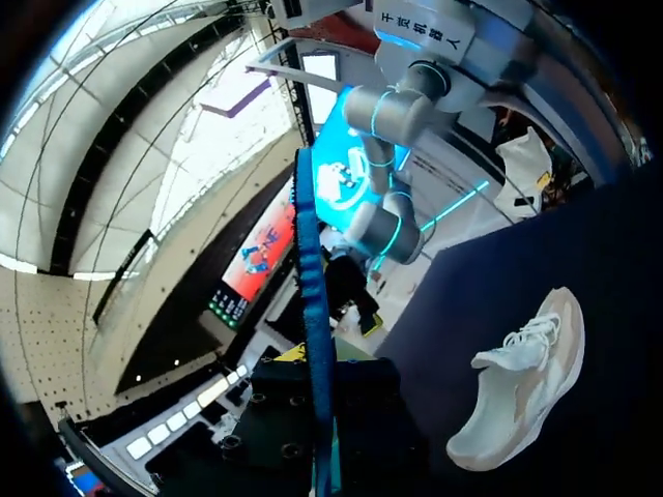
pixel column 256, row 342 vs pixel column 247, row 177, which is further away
Pixel column 256, row 342
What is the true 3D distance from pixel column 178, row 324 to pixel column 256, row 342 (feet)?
9.7 feet
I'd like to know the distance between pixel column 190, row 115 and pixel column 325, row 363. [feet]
16.8 feet
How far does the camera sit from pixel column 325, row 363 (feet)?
0.2 feet
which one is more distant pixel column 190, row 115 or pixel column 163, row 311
Pixel column 163, row 311
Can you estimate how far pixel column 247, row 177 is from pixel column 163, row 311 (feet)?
16.1 feet
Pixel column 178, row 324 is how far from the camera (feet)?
18.8 feet
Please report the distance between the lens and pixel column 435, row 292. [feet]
2.6 feet
